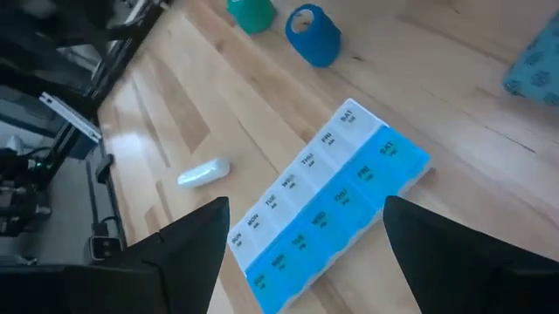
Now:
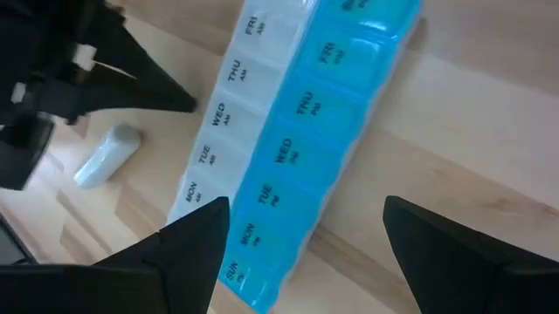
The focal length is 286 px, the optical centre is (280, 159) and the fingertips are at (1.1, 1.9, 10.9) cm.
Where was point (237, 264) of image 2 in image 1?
[263, 277]
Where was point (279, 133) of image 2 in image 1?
[319, 207]
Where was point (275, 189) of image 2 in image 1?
[305, 239]
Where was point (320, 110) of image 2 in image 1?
[348, 203]
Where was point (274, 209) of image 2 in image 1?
[300, 251]
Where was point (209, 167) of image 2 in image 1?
[270, 209]
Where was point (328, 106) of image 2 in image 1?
[354, 202]
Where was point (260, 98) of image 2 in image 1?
[316, 182]
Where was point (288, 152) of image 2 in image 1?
[321, 220]
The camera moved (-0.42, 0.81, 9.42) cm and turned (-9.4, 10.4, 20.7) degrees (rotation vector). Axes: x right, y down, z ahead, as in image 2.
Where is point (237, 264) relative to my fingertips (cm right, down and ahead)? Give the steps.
Same point in image 1: (263, 277)
Lens distortion: small
Corrected for the turn = (263, 277) rotated by (9.4, -10.4, -20.7) degrees = (247, 235)
Parallax in y = 235 − 264 = -29 px
Pixels from centre = 235 − 159 = 76 px
Depth = (focal length × move down − pixels from centre × move ahead) ÷ parallax = (286 × 0.81 − 76 × 9.42) ÷ (-29) = (231.66 − 715.92) ÷ (-29) = -484.26 ÷ (-29) = 16.7 cm
Right of the camera = (x − centre x) × depth ÷ focal length = (237 − 280) × 16.7 ÷ 286 = -2.5 cm
Down from the camera = (y − centre y) × depth ÷ focal length = (264 − 159) × 16.7 ÷ 286 = 6.1 cm
From the fingertips = (right, down, depth) − fingertips = (-2.5, 6.1, 16.7) − (1.1, 1.9, 10.9) = (-3.6, 4.2, 5.8) cm
Is that point where the fingertips would close? no
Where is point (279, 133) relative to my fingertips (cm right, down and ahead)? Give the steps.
Same point in image 1: (319, 207)
Lens distortion: small
Corrected for the turn = (319, 207) rotated by (9.4, -10.4, -20.7) degrees = (273, 153)
Parallax in y = 153 − 133 = 20 px
Pixels from centre = 153 − 159 = -6 px
Depth = (focal length × move down − pixels from centre × move ahead) ÷ parallax = (286 × 0.81 − (-6) × 9.42) ÷ 20 = (231.66 − (-56.52)) ÷ 20 = 288.18 ÷ 20 = 14.4 cm
Right of the camera = (x − centre x) × depth ÷ focal length = (279 − 280) × 14.4 ÷ 286 = -0.1 cm
Down from the camera = (y − centre y) × depth ÷ focal length = (133 − 159) × 14.4 ÷ 286 = -1.3 cm
From the fingertips = (right, down, depth) − fingertips = (-0.1, -1.3, 14.4) − (1.1, 1.9, 10.9) = (-1.2, -3.2, 3.5) cm
Is that point where the fingertips would close? no
